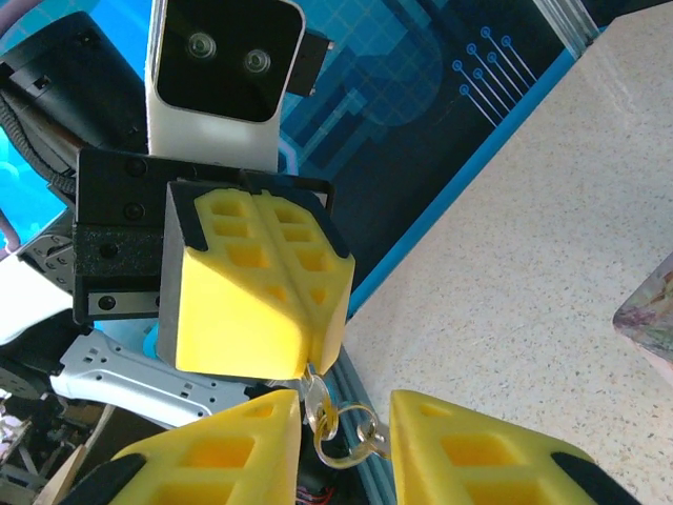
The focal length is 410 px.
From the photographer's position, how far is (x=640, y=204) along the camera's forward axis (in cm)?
41.5

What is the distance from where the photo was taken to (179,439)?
0.227 ft

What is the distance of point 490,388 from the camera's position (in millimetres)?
419

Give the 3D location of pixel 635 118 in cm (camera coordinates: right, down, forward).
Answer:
(36.3, -16.9, 49.6)

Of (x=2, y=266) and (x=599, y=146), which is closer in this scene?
(x=2, y=266)

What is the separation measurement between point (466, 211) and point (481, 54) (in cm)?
30.3

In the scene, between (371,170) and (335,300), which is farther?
(371,170)

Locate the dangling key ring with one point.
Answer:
[351, 444]

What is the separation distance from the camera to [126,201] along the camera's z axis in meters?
0.140

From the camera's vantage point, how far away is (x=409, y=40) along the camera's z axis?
2.284 feet

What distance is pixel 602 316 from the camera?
1.227 feet

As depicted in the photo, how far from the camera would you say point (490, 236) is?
571mm

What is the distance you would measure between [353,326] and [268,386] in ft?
0.886

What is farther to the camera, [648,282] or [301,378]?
[648,282]

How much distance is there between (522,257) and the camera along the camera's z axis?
0.500 meters

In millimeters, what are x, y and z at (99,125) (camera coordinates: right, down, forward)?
(-111, -61, 190)

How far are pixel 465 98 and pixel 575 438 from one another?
60.6 centimetres

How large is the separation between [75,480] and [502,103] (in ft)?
6.934
